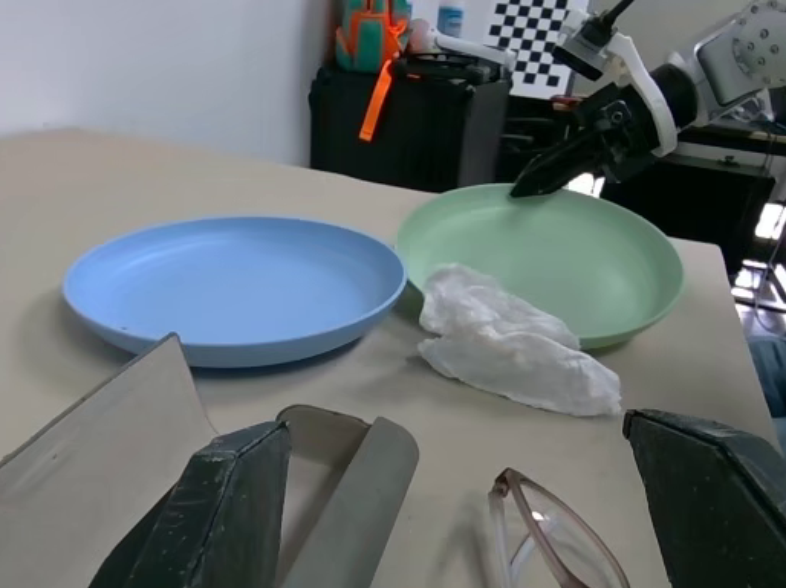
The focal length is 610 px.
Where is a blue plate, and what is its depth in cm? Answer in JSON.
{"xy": [269, 275], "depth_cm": 39.5}
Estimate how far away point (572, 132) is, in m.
0.445
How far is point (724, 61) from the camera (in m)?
0.404
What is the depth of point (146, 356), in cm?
18.7
